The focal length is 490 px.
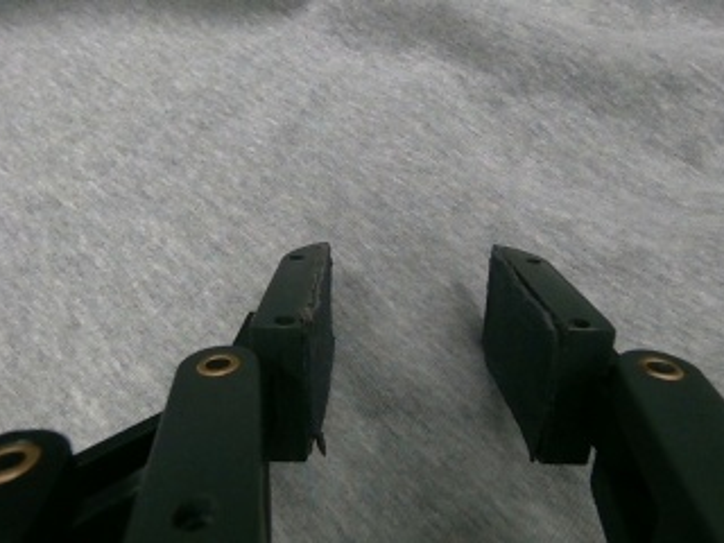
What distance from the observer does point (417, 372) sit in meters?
0.110

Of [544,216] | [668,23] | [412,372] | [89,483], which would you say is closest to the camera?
[89,483]

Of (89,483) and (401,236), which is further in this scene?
(401,236)

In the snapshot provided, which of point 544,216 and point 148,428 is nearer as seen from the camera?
point 148,428

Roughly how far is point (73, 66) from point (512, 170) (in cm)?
14.1

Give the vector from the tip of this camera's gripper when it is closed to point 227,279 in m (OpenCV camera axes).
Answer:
(-0.043, -0.005, 0.005)

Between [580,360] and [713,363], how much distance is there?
0.055 metres

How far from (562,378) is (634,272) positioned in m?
0.066

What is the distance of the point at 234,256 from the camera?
0.402ft

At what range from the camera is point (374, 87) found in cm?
15.6

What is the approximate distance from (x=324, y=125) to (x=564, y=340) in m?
0.102

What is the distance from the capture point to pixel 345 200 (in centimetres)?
13.3

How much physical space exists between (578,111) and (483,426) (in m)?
0.108

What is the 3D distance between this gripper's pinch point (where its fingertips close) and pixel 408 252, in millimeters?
18

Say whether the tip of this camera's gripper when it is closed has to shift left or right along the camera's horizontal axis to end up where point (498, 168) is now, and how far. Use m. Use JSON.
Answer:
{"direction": "right", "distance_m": 0.029}

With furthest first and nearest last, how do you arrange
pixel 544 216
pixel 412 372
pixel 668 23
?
pixel 668 23 → pixel 544 216 → pixel 412 372

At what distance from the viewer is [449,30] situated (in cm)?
16.6

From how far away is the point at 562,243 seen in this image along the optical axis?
123mm

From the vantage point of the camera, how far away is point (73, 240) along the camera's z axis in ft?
0.410

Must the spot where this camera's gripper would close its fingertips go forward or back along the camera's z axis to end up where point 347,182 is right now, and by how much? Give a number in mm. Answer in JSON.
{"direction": "forward", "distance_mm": 24}

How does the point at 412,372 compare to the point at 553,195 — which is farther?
the point at 553,195

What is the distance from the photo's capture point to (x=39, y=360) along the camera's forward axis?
0.359ft

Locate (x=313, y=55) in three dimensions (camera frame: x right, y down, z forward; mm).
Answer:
(-16, -72, 163)

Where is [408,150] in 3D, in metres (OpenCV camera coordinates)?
(0.014, -0.035, 0.143)

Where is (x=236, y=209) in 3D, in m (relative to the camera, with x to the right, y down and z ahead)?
(-0.033, -0.016, 0.131)

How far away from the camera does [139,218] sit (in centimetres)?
12.9

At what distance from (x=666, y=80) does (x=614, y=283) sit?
82mm
